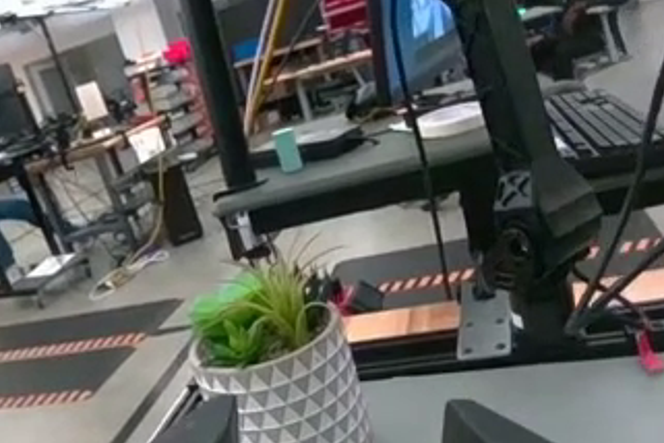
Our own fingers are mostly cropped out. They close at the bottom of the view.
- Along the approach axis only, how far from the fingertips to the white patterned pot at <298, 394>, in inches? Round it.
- approx. 14 in
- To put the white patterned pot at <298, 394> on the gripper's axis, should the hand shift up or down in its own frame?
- down
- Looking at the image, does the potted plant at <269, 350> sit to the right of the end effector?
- no
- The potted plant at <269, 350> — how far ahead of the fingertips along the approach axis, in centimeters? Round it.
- approx. 38 cm
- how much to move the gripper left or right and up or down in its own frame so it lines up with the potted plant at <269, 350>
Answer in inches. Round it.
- 1 in to the left, then 6 in down
